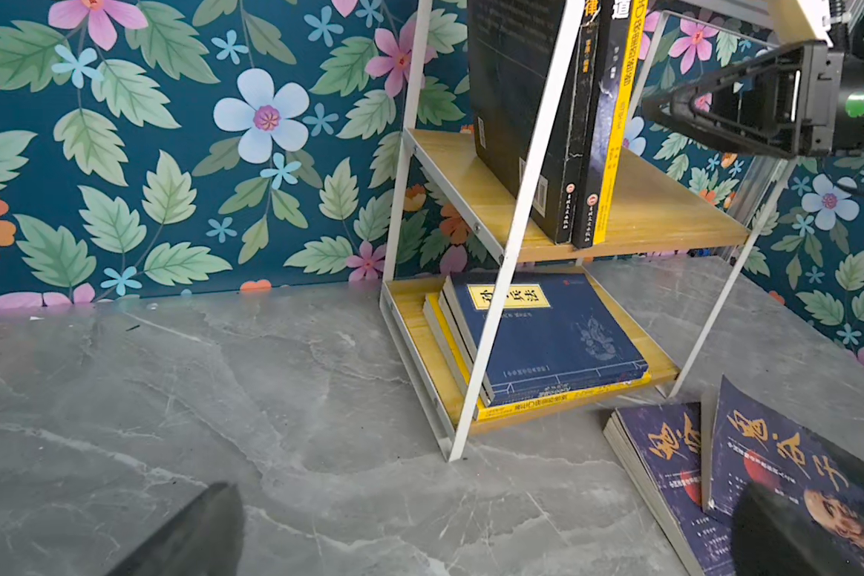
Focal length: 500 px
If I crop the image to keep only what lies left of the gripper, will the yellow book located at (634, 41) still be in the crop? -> no
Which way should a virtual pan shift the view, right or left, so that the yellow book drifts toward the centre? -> right
